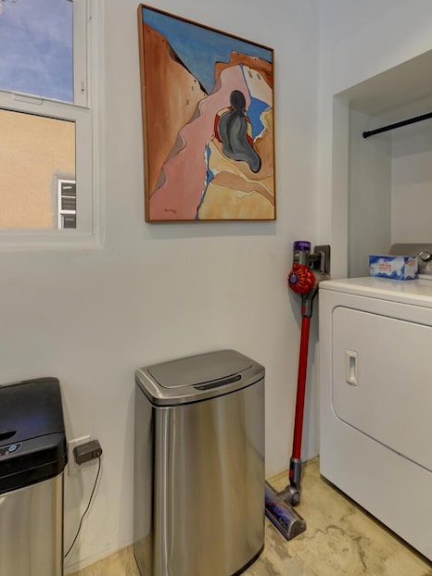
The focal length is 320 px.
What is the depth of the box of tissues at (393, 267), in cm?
165.1
